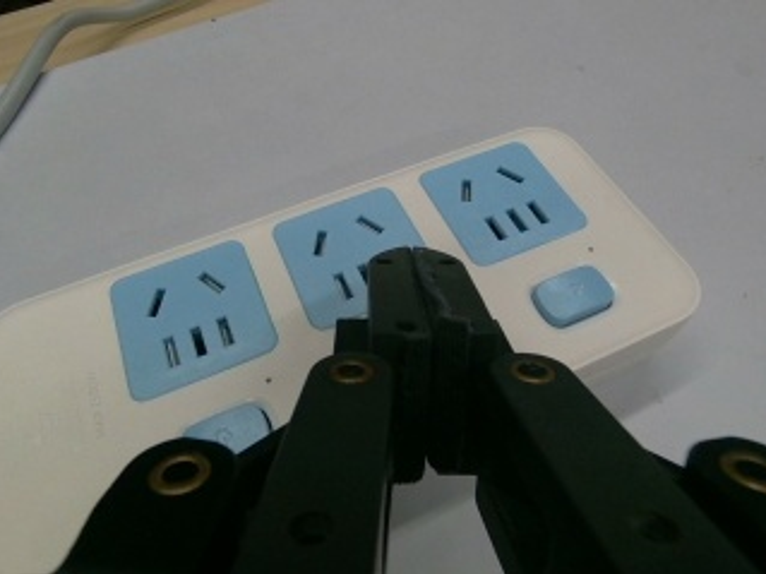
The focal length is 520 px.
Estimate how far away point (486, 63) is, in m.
0.214
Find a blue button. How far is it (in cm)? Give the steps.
Pixel: (575, 294)
Opposite edges: (563, 275), (584, 318)
Size in the image = √((584 − 563)² + (318 − 275)²) = 48 px
True size ≈ 1.1 cm
Distance = focal length × true size / size in the image = 520 × 1.1 / 48 = 11.9 cm
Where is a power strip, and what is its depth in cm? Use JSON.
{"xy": [164, 351], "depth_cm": 11.7}
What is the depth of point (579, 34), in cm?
22.2
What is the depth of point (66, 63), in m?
0.234
